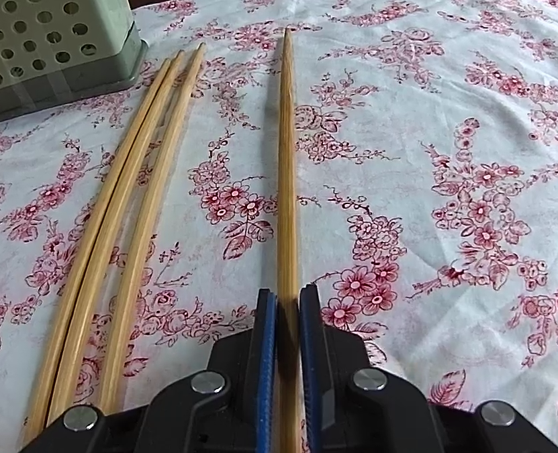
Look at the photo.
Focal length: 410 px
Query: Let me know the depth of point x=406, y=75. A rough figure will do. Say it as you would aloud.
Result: Twenty-one centimetres.
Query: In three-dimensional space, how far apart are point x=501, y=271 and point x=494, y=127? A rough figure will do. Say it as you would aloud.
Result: Eight centimetres.
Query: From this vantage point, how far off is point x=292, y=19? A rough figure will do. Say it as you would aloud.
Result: Twenty-six centimetres.
